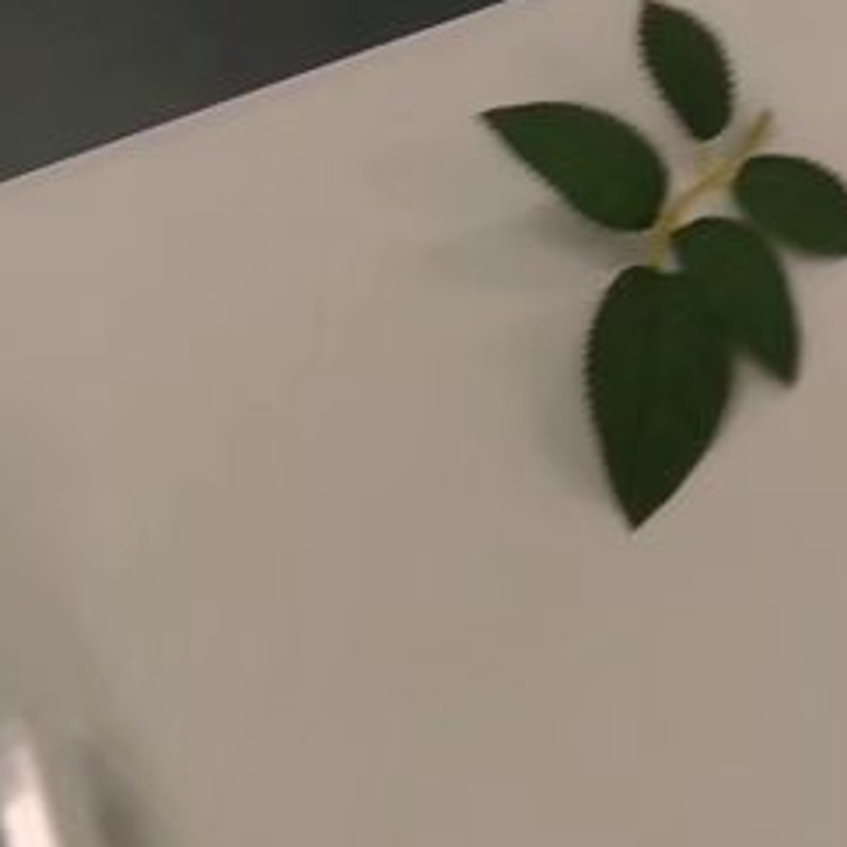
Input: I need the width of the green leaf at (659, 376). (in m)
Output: Approximately 0.040 metres.
